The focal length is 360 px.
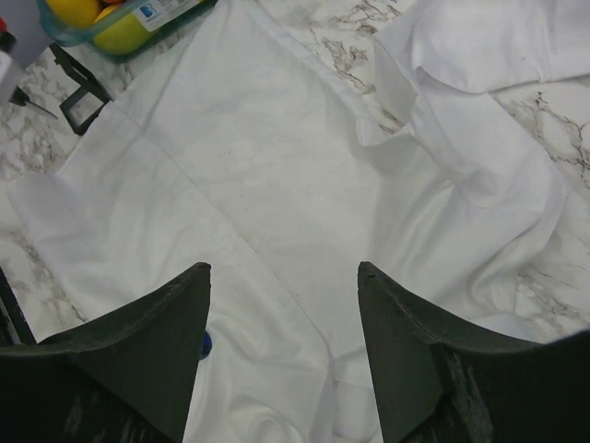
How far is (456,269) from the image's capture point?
31.7 cm

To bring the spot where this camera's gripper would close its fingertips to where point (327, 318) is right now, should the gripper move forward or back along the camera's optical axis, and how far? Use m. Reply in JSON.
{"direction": "forward", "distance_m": 0.204}

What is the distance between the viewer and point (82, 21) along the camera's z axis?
0.51 metres

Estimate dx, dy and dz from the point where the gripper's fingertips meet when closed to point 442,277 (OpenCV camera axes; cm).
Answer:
(13.4, 2.8, 16.7)

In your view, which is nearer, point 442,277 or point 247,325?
point 442,277

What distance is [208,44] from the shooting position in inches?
19.69

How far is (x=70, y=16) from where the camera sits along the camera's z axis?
1.639 feet

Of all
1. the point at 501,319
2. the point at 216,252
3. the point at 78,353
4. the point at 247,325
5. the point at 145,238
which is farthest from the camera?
the point at 145,238

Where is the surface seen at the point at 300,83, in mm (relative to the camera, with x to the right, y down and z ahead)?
(4, -172, 444)

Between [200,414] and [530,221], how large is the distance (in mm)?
363

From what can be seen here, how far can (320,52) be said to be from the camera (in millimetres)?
460

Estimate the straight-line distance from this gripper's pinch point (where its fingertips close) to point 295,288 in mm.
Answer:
231

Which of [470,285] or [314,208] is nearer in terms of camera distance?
[470,285]

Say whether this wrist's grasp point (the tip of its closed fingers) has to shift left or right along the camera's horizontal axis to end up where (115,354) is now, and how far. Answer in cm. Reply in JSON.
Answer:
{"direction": "left", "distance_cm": 3.1}

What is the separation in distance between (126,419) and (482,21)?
0.49m

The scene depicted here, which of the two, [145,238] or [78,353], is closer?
[78,353]

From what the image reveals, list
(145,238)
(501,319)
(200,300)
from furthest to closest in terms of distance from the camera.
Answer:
1. (145,238)
2. (501,319)
3. (200,300)

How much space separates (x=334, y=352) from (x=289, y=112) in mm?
280

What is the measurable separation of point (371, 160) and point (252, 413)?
282mm

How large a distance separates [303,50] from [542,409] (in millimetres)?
474

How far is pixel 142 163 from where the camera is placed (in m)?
0.48

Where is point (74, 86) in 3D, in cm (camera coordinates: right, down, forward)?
(-35.5, -21.8, 56.9)

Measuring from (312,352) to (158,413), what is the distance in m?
0.27

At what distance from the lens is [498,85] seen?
1.258ft

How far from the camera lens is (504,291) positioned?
32.9 centimetres

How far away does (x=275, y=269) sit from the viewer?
389mm

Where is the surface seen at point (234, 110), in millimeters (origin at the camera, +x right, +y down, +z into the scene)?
(-81, -146, 465)
